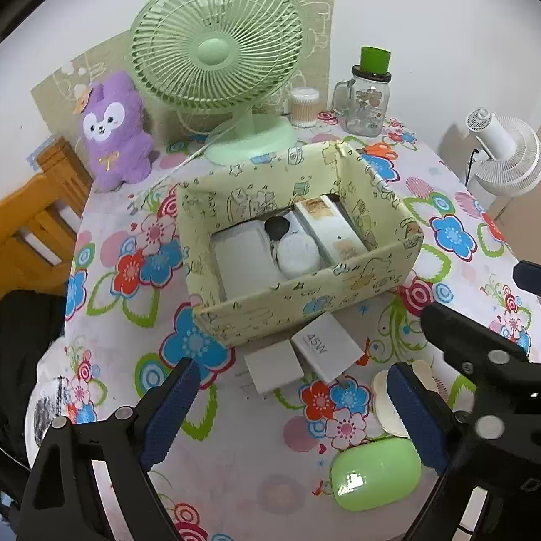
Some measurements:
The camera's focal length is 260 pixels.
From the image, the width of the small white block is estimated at 0.045 metres.
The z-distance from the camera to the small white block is 0.223 metres.
